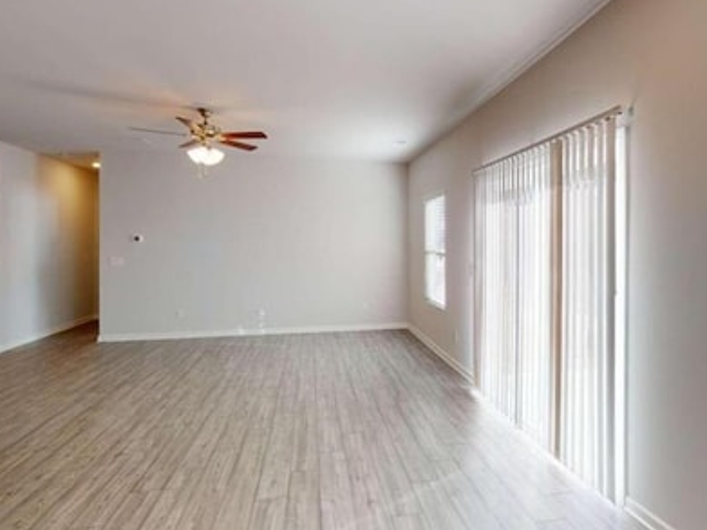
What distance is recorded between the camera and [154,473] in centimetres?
314

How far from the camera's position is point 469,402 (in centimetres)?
438

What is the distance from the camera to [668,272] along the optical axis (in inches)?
86.6

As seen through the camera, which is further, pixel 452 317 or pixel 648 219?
pixel 452 317

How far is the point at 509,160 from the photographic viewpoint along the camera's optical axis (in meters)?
3.92

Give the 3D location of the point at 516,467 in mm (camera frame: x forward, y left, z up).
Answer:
(3034, -1041, -1290)

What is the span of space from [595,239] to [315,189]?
5.91m

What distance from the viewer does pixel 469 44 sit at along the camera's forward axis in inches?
134

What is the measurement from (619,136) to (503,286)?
1.85 meters

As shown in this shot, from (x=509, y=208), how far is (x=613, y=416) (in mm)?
1924

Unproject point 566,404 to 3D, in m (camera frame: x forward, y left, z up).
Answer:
(2.96, -1.34, -0.87)

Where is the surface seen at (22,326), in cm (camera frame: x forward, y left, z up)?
(748, 471, -89)

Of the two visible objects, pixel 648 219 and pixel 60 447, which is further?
pixel 60 447

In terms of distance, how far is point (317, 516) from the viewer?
2.55 m

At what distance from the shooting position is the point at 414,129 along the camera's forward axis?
5.88 m

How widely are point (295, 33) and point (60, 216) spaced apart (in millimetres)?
6911

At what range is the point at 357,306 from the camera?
825cm

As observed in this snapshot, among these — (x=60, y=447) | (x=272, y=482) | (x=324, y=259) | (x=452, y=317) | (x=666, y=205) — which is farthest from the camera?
(x=324, y=259)

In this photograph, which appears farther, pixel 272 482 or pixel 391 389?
pixel 391 389

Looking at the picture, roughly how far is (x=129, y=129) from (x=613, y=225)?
5.62 m

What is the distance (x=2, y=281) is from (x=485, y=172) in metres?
6.50

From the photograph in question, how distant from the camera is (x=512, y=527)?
2.36 m

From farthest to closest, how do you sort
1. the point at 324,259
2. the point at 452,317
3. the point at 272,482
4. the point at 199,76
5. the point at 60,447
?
the point at 324,259 > the point at 452,317 > the point at 199,76 > the point at 60,447 > the point at 272,482
